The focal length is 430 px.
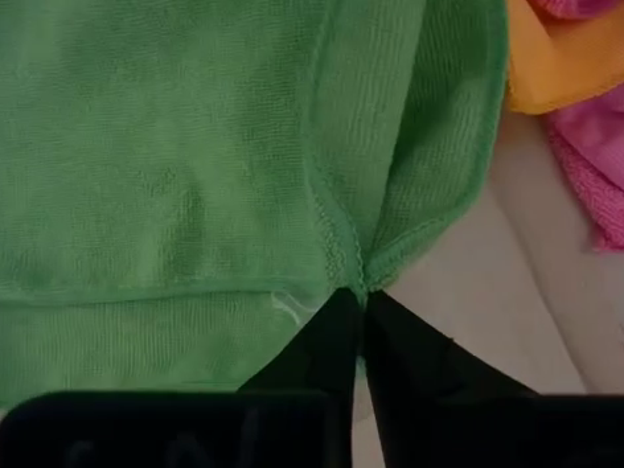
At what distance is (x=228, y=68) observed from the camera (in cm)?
17.7

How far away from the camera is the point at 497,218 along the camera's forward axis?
0.211 m

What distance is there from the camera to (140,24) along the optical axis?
18.9 centimetres

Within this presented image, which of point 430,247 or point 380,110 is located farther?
point 430,247

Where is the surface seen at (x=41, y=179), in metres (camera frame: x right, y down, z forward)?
(-0.126, -0.026, 0.204)

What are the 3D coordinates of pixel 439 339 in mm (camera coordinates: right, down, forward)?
(23, 19, 75)

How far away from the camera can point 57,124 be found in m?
0.203

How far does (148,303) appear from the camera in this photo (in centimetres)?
20.0

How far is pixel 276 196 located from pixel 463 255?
0.321 ft

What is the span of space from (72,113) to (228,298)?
0.112 meters

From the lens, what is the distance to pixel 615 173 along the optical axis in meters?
0.200

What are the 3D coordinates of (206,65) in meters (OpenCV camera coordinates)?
(-0.044, -0.070, 0.181)

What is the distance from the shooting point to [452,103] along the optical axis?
0.133m

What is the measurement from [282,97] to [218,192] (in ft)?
0.166

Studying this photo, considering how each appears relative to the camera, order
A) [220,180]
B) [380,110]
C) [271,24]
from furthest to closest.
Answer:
[220,180], [271,24], [380,110]

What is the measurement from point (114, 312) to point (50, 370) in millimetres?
40

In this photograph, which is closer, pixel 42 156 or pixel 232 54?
pixel 232 54

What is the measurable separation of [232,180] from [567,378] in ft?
0.618

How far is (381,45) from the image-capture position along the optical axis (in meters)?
0.123

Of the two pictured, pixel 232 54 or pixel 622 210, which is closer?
pixel 232 54

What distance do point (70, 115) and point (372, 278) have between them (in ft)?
0.557

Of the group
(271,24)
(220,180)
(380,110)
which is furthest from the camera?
(220,180)

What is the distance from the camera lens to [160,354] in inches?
7.88
